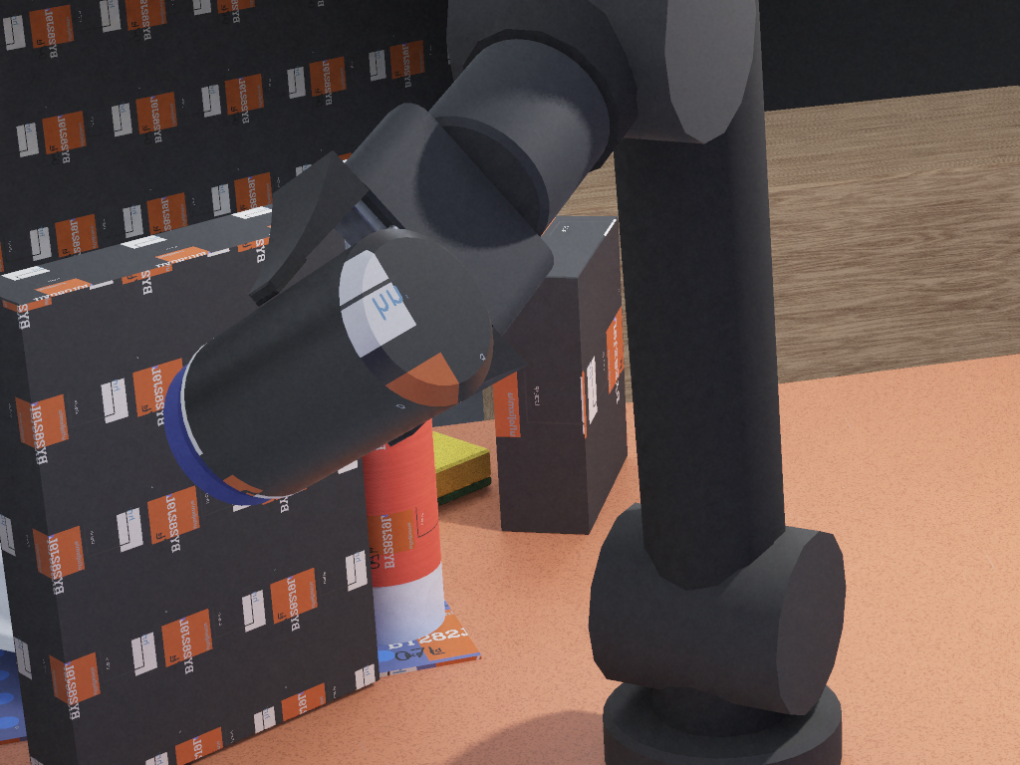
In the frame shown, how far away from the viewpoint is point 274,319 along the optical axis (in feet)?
2.90

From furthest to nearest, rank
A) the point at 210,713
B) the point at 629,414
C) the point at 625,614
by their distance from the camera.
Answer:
1. the point at 629,414
2. the point at 210,713
3. the point at 625,614

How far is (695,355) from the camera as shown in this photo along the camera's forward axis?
119.8 cm

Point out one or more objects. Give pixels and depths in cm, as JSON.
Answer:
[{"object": "jar", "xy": [330, 370], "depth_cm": 85.9}]

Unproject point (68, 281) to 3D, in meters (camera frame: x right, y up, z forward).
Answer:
(-0.233, 0.053, 1.248)

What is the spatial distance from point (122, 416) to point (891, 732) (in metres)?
0.47

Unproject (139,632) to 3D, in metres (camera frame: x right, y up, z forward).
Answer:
(-0.205, -0.138, 1.311)

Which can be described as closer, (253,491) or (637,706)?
(253,491)

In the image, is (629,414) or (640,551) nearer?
(640,551)

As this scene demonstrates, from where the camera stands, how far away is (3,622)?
1532 mm

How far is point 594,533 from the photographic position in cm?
164.4

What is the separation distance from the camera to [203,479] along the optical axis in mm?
936

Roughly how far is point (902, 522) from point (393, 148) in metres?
0.77

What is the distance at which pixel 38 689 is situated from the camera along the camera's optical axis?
131.6cm

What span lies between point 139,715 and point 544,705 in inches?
9.51

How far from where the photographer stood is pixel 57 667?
1290mm

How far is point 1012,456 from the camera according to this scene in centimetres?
173.6

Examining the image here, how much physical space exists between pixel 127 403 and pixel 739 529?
33.5 cm
